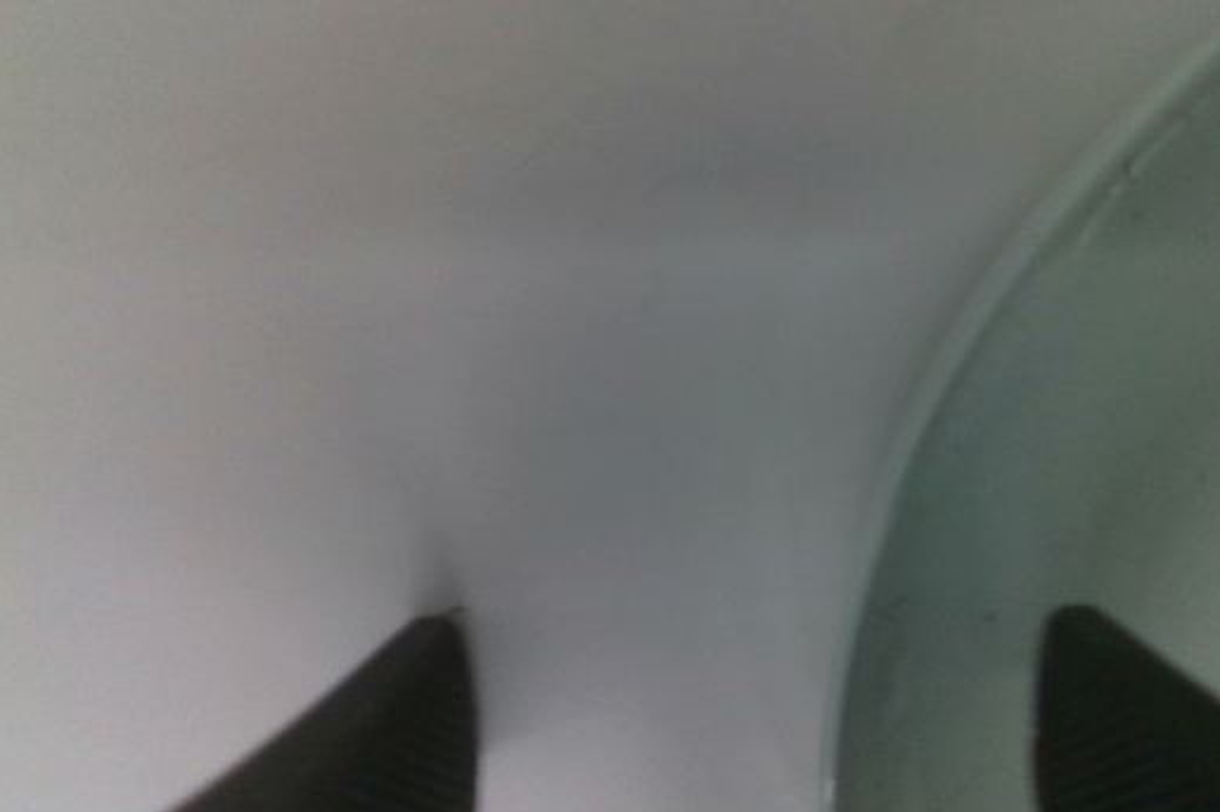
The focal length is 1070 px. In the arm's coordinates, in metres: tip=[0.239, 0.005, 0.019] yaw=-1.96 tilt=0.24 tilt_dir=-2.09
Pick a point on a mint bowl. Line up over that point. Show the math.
Mint bowl: at (1192, 427)
Spot straight below the gripper: (748, 697)
Offset right in the image ≈ 0.049 m
Offset up in the image ≈ 0.029 m
Image right, in the arm's axes = (cos(yaw), sin(yaw)) = (cos(-1.96), sin(-1.96)) = (-0.379, -0.925)
Image up, in the arm's axes = (-sin(yaw), cos(yaw)) = (0.925, -0.379)
Move = offset right * image right + offset up * image up = 0.049 * (-0.379, -0.925) + 0.029 * (0.925, -0.379) = (0.008, -0.056) m
New position = tip + move = (0.239, 0.005) + (0.008, -0.056) = (0.247, -0.051) m
Length of the move = sqrt(0.008^2 + (-0.056)^2) = 0.057 m
Lined up before the move (within 0.02 m)? 0.057 >= 0.02, so no
